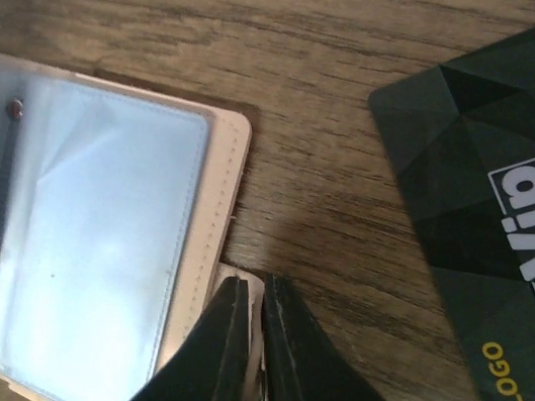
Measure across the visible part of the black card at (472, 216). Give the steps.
Actual span ≈ 7.5 cm
Edges: (472, 54), (472, 373)
Apparent span = 373 - 54 = 319 px
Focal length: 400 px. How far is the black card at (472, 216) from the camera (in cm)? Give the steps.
Distance = focal length × actual span / apparent span = 400 × 7.5 / 319 = 9.4 cm
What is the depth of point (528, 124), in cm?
8.9
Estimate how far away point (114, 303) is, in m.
0.11
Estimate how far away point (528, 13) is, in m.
0.09
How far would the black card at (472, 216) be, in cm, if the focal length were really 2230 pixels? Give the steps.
Distance = focal length × actual span / apparent span = 2230 × 7.5 / 319 = 52.4 cm
